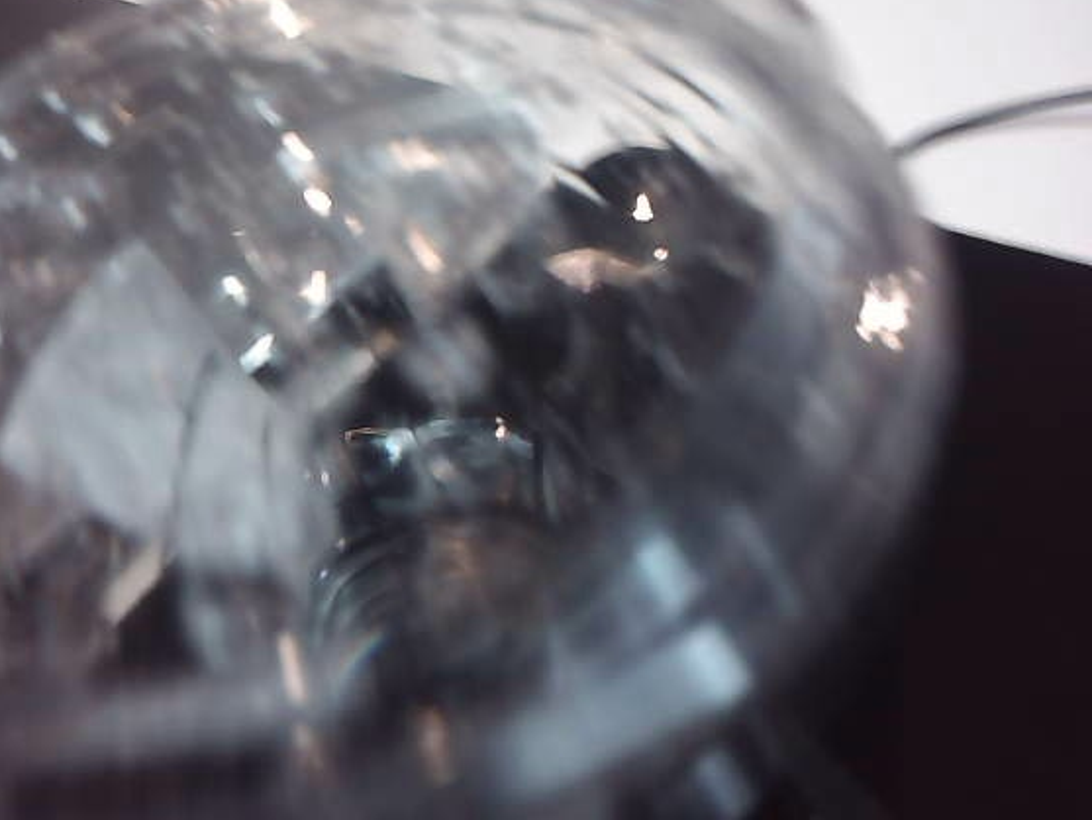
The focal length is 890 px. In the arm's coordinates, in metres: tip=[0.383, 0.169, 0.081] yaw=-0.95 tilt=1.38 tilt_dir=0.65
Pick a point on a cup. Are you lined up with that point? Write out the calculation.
Cup: at (428, 371)
Where the gripper would land if it went straight down: below the image
Error right in the image ≈ -0.010 m
Error up in the image ≈ 0.097 m
Image right, in the arm's axes = (cos(yaw), sin(yaw)) = (cos(-0.95), sin(-0.95)) = (0.582, -0.813)
Image up, in the arm's axes = (-sin(yaw), cos(yaw)) = (0.813, 0.582)
Move = error right × image right + error up × image up = -0.010 × (0.582, -0.813) + 0.097 × (0.813, 0.582) = (0.073, 0.065) m
Target = tip + move = (0.383, 0.169) + (0.073, 0.065) = (0.456, 0.234) m
Length of the move = √(0.073² + 0.065²) = 0.098 m
Lined up (within 0.02 m)? 0.098 ≥ 0.02, so no
